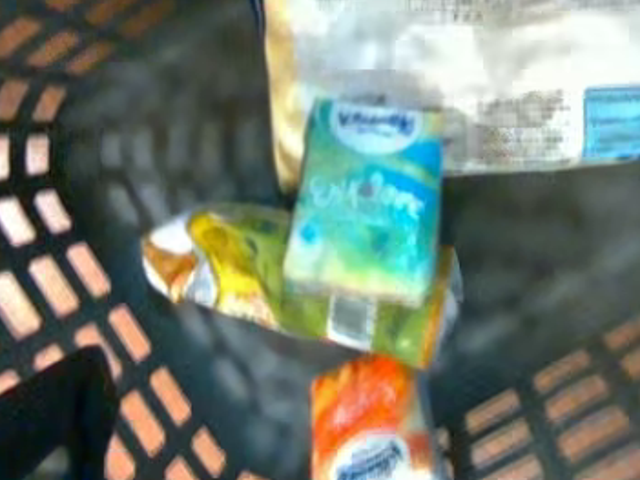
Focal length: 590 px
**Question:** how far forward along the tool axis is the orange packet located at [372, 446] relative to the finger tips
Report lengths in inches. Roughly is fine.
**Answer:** 4 in.

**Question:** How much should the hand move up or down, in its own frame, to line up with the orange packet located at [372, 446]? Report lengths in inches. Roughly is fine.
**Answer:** 5 in down.

